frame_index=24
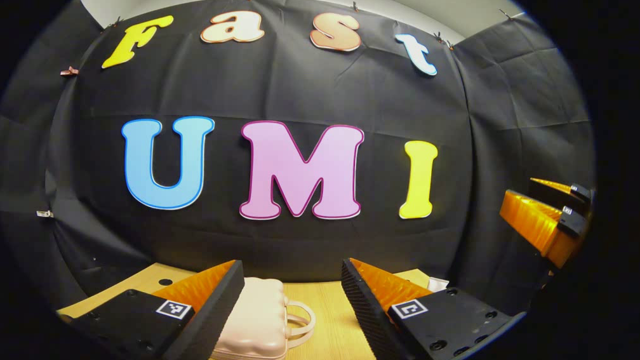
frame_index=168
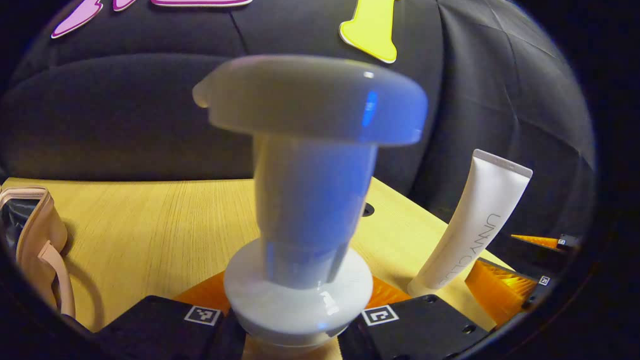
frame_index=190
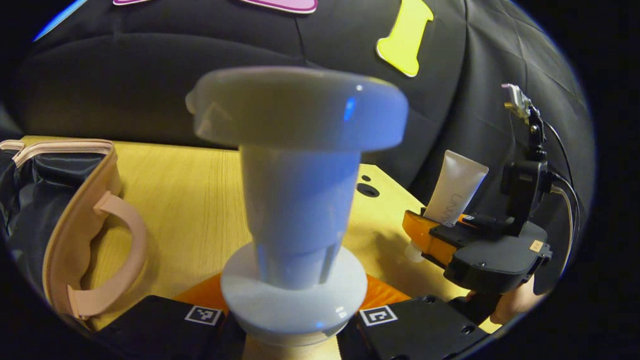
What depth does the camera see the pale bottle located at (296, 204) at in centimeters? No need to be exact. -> about 5 cm
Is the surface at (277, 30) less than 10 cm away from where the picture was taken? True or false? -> false
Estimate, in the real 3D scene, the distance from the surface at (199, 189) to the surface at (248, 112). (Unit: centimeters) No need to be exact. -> about 29 cm
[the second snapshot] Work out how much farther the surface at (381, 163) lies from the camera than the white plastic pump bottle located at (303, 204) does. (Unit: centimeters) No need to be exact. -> about 48 cm
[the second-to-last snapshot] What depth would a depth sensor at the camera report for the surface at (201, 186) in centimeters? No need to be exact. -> about 32 cm
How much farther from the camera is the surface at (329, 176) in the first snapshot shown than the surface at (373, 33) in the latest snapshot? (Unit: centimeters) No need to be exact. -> 29 cm
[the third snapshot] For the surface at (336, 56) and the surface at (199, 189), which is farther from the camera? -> the surface at (336, 56)
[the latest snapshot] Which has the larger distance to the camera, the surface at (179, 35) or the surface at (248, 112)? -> the surface at (179, 35)
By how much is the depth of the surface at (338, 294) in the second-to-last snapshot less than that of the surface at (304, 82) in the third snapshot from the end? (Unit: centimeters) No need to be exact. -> 50 cm
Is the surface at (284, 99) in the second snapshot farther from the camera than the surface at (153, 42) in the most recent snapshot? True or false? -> false
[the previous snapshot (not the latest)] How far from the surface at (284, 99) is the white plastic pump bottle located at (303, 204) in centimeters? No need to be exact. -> about 3 cm
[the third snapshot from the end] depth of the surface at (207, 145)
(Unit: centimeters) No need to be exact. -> about 51 cm
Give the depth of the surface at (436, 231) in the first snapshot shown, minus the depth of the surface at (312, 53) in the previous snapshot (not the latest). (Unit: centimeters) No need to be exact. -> 47 cm
